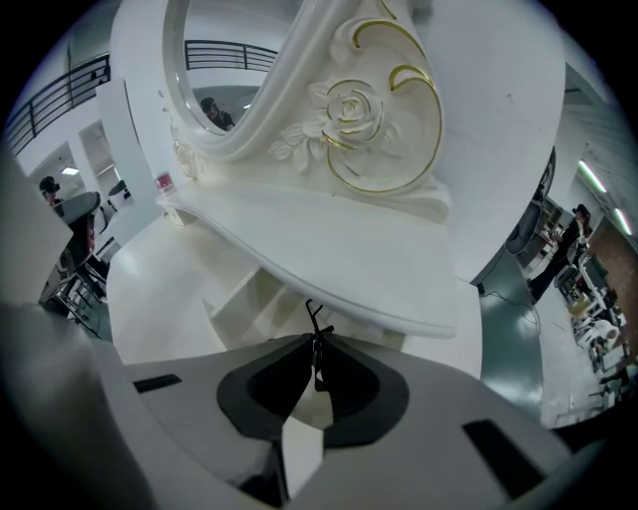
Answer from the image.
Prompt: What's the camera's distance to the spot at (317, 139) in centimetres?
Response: Approximately 15.0 cm

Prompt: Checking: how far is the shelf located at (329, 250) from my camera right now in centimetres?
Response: Approximately 12.2 cm

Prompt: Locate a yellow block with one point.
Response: Not in view

